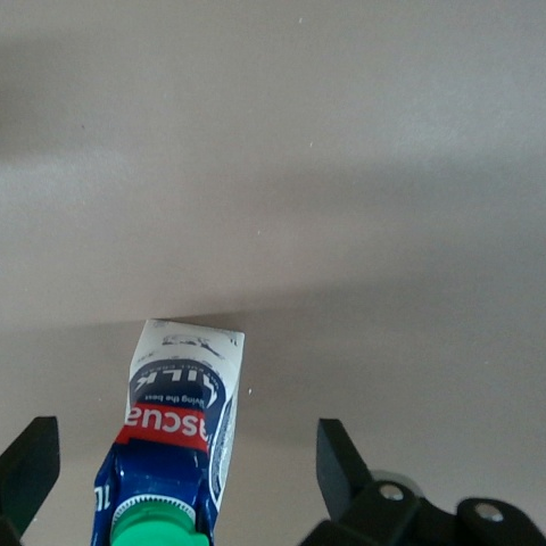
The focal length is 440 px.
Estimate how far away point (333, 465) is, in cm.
12.6
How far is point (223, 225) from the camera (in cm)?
31.9
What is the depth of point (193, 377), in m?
0.21
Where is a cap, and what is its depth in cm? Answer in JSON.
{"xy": [149, 523], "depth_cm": 15.2}
